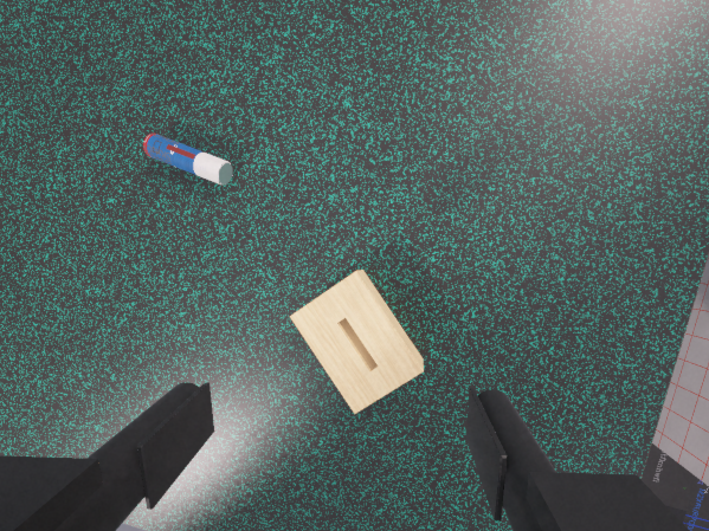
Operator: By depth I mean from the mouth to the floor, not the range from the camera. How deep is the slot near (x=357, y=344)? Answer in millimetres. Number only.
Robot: 4
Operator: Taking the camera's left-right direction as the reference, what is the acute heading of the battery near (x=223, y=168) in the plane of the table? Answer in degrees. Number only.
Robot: 21
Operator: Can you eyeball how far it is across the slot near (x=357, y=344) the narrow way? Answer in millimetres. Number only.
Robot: 6
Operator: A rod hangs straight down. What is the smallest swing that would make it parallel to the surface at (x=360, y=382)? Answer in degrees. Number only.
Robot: 90
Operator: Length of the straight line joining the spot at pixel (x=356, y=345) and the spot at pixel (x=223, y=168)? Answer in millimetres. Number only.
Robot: 129
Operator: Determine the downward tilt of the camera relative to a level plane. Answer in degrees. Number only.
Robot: 80
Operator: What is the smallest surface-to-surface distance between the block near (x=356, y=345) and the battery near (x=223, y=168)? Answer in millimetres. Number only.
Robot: 89
